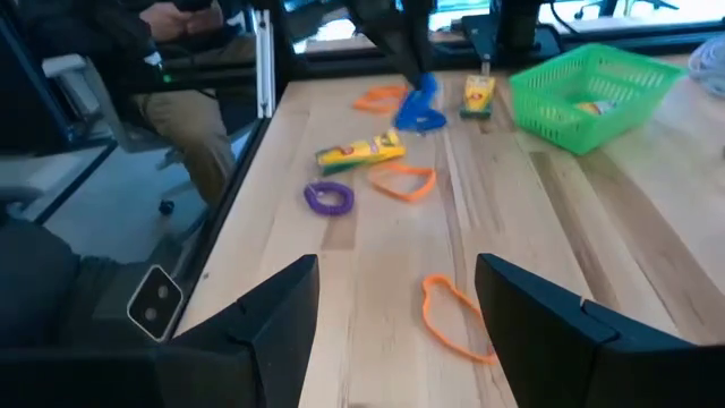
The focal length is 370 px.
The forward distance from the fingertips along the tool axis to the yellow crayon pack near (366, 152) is 30.2 centimeters.
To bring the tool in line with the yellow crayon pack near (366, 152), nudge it left.
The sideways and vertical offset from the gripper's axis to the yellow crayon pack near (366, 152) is 1.5 centimeters left and 3.4 centimeters down.
